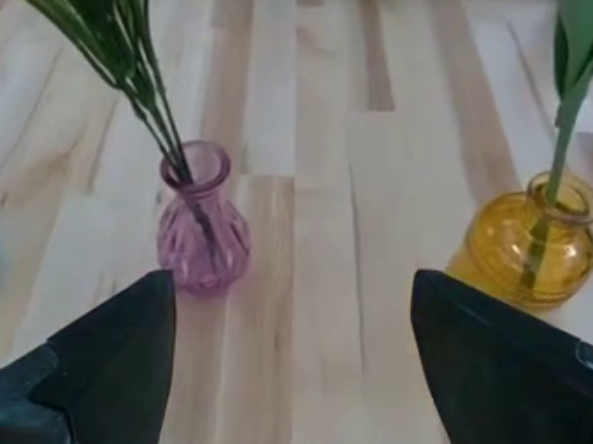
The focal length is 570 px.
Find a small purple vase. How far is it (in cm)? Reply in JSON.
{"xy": [204, 241], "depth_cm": 34.3}
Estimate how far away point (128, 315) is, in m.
0.083
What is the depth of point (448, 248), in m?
0.411
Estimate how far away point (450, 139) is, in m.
0.479
